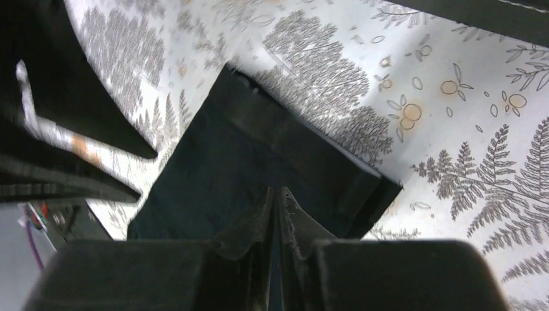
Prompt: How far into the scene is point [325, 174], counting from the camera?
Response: ~19.4 centimetres

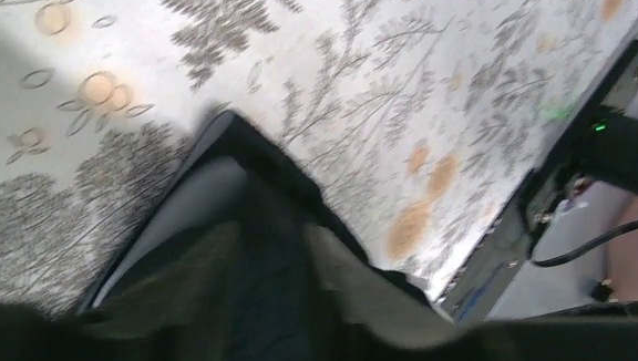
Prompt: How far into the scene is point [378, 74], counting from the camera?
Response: ~23.3 centimetres

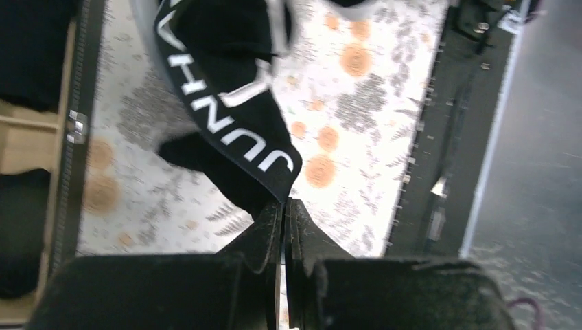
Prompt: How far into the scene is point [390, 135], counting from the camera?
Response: ~38.3 centimetres

